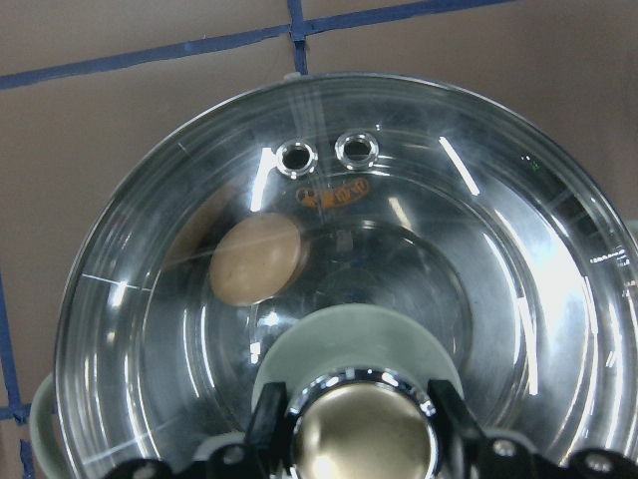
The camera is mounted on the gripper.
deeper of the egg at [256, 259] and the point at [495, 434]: the egg at [256, 259]
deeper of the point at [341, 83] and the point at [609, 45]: the point at [609, 45]
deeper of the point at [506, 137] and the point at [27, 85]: the point at [27, 85]
